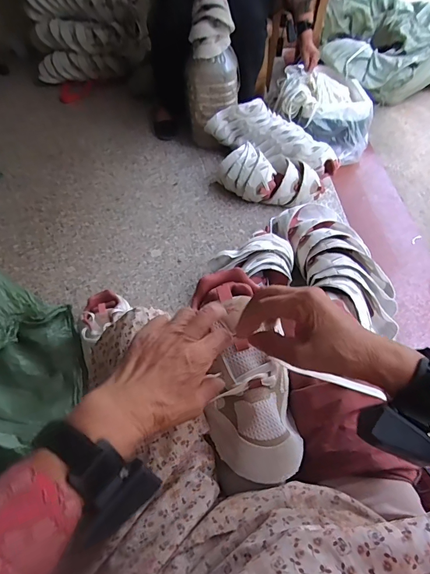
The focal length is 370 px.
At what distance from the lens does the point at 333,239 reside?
990 millimetres

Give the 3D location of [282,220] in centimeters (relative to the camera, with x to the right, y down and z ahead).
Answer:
(19.7, -19.3, 107.3)

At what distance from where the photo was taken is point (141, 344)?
1.126 feet

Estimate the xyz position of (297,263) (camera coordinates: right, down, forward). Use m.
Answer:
(0.237, -0.068, 1.053)

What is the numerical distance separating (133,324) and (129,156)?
1206 millimetres

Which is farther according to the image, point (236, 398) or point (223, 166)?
point (223, 166)

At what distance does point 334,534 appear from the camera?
0.241 meters

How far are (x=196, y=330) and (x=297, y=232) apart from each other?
0.782 meters

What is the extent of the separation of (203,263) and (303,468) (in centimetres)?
79.2

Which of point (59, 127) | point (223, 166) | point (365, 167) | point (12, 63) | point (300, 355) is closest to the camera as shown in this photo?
point (300, 355)

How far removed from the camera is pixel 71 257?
45.20 inches

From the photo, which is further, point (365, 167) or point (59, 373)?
point (365, 167)

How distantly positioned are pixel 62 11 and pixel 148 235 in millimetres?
1300

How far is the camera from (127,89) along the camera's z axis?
6.163 ft

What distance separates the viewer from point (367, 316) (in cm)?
88.2

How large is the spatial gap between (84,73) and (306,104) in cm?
114.9

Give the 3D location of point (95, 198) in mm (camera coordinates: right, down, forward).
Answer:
(-426, -317, 1330)

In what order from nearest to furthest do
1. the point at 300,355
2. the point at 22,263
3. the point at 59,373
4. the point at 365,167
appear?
the point at 300,355, the point at 59,373, the point at 22,263, the point at 365,167

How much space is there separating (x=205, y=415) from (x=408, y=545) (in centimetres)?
23.2

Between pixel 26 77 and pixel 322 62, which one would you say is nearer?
pixel 322 62

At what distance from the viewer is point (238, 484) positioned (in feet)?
1.339

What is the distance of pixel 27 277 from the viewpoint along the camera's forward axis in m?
1.104

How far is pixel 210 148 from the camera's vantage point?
1.506 m
